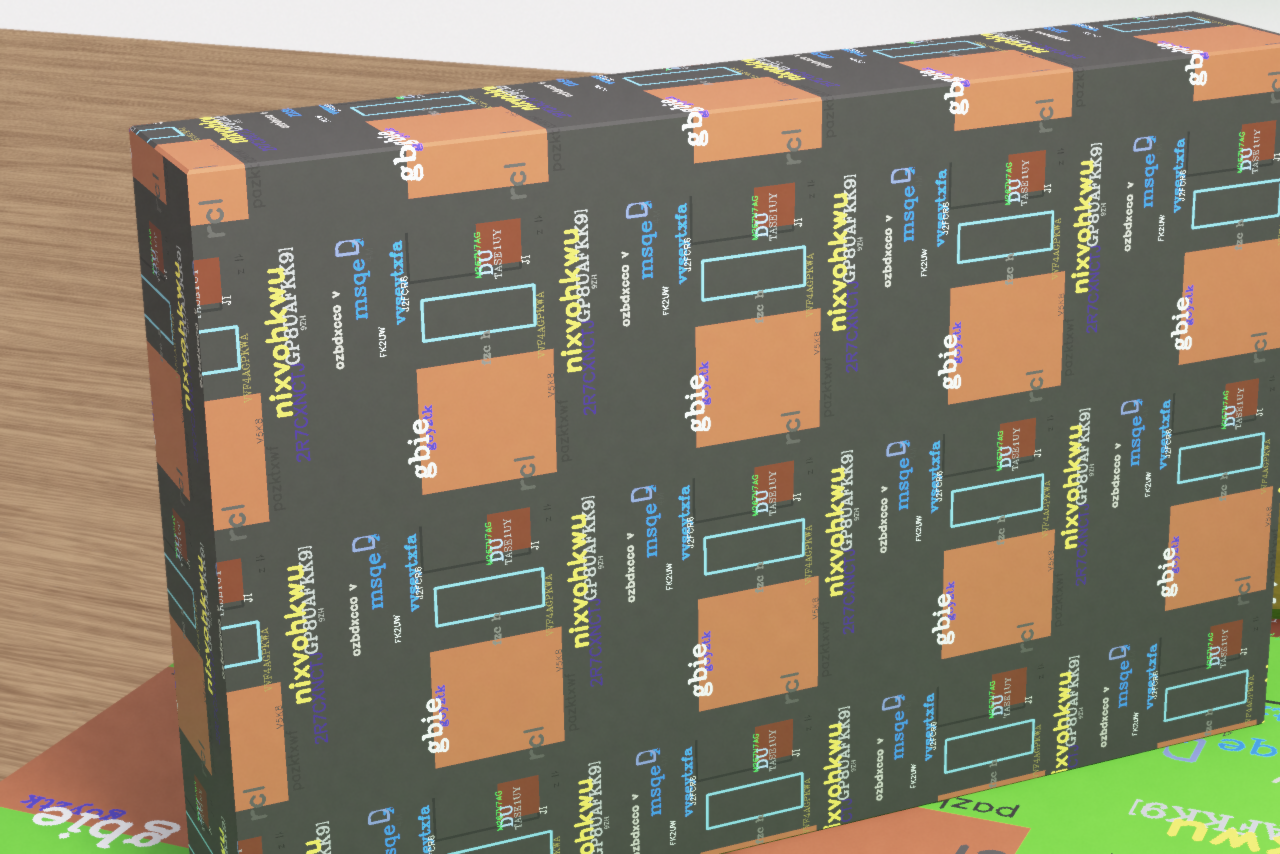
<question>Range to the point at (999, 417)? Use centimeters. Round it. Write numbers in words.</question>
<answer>Sixty-seven centimetres</answer>
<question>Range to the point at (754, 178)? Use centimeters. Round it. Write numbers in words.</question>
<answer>Sixty-two centimetres</answer>
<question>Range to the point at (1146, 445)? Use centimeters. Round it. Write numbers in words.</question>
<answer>Seventy centimetres</answer>
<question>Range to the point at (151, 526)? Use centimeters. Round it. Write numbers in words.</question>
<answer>Three hundred twenty centimetres</answer>
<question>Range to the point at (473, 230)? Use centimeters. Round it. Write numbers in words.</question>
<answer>Fifty-nine centimetres</answer>
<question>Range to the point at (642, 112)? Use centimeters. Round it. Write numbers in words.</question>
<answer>Sixty-one centimetres</answer>
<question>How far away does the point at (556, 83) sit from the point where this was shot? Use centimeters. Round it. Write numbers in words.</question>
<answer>Sixty-four centimetres</answer>
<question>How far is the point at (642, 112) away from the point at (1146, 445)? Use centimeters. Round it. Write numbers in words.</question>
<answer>Eighteen centimetres</answer>
